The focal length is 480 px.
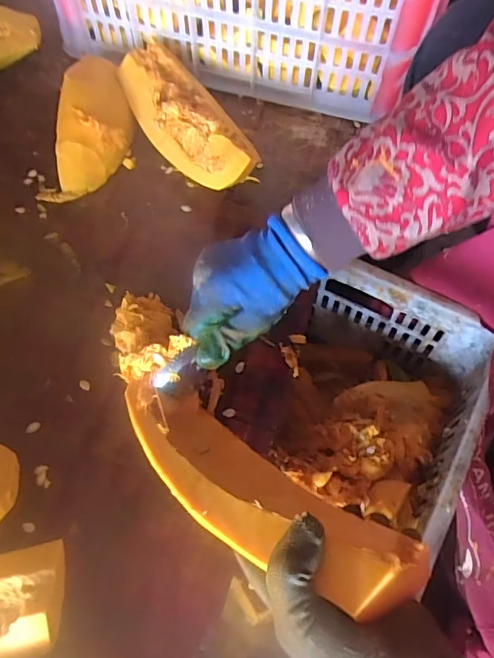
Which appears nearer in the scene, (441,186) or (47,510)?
(441,186)

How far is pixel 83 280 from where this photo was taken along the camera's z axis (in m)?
0.51

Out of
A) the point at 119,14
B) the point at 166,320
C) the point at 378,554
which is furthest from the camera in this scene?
the point at 119,14

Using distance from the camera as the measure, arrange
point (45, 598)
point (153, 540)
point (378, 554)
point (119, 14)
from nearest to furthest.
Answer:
point (378, 554), point (45, 598), point (153, 540), point (119, 14)

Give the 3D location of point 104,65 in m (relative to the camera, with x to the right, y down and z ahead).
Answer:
(-0.181, -0.334, 0.620)

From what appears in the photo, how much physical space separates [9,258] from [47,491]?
0.26 metres

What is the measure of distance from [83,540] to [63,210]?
0.36 meters

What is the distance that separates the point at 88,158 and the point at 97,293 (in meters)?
0.17

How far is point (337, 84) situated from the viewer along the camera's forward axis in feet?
2.09

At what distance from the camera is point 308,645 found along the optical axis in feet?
0.77

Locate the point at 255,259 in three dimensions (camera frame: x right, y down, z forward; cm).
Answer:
(0.7, -5.4, 37.7)

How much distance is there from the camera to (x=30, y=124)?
0.63 meters

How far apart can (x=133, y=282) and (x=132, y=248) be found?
45 millimetres

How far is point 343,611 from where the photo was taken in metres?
0.25

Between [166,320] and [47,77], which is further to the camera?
[47,77]

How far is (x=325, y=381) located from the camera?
2.338 ft

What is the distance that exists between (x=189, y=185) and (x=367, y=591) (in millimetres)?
474

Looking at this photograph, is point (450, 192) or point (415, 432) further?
point (415, 432)

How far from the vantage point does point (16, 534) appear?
376 millimetres

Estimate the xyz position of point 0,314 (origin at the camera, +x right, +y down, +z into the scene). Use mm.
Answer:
(-246, -14, 479)

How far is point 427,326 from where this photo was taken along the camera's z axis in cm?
58.6

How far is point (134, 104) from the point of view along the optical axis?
610 millimetres

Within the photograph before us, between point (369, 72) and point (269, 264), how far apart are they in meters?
0.38
